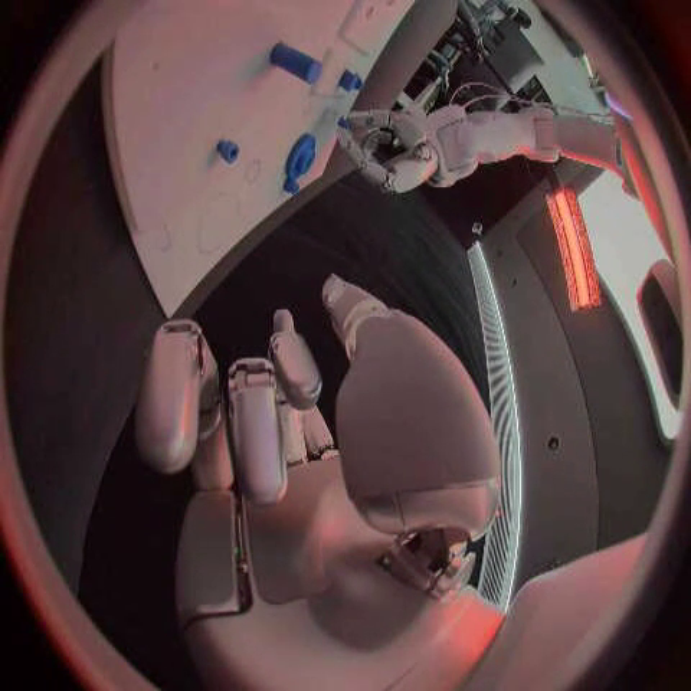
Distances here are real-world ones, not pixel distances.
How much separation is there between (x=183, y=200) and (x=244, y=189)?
8.7 centimetres

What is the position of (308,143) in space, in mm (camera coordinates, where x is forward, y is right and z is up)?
(218, -46, 233)

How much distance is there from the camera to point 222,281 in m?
0.278

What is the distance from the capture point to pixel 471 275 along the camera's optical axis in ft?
7.321

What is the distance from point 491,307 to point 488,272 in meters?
0.477

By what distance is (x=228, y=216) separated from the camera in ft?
0.599

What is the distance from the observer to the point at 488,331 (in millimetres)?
1810

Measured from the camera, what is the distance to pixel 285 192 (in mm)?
282

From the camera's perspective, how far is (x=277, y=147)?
0.178 m

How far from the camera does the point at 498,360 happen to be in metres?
1.601

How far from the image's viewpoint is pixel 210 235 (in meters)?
0.172

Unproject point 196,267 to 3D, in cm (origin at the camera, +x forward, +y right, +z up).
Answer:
(17.7, -16.4, 7.1)

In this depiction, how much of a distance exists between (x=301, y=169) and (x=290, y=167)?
2.4 centimetres

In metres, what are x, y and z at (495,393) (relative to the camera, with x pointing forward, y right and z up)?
(1.499, 1.516, -0.382)

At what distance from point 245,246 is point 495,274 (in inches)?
110.38

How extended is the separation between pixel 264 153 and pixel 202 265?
0.127 m

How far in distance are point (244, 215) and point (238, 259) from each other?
103mm

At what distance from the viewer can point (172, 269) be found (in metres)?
0.137
